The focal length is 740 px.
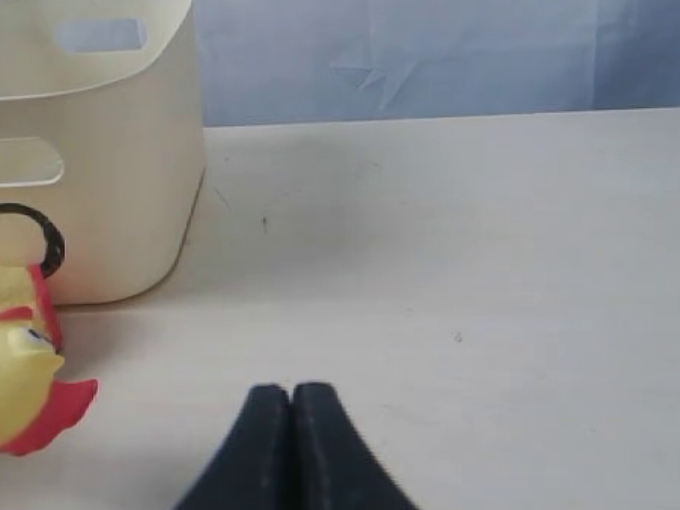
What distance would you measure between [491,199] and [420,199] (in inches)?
2.03

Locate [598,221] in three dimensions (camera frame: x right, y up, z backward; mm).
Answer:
(177, 23, -526)

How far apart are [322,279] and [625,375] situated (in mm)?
184

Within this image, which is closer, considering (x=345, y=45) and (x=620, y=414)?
(x=620, y=414)

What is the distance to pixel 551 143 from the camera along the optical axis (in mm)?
635

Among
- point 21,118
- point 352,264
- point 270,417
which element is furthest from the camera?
point 352,264

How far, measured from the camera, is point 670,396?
385mm

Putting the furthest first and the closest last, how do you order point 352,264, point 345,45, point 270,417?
point 345,45 > point 352,264 > point 270,417

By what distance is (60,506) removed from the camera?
0.336 m

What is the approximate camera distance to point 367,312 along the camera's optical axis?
44.9 centimetres

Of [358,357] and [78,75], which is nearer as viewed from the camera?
[358,357]

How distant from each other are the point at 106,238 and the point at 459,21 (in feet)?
1.604

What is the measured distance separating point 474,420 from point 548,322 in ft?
0.301

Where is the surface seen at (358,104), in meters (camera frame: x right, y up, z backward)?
(0.021, 0.168, -0.828)

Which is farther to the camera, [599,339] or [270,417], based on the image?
[599,339]

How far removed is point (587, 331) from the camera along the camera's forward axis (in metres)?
0.428

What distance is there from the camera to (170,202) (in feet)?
1.527

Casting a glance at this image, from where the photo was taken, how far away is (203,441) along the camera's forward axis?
0.366m

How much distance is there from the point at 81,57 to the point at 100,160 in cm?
24.8

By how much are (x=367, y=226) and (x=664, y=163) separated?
24.3 cm

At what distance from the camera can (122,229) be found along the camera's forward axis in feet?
1.409

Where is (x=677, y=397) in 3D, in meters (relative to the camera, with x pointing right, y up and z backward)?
(0.166, -0.071, -0.384)

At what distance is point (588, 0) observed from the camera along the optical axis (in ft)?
2.472
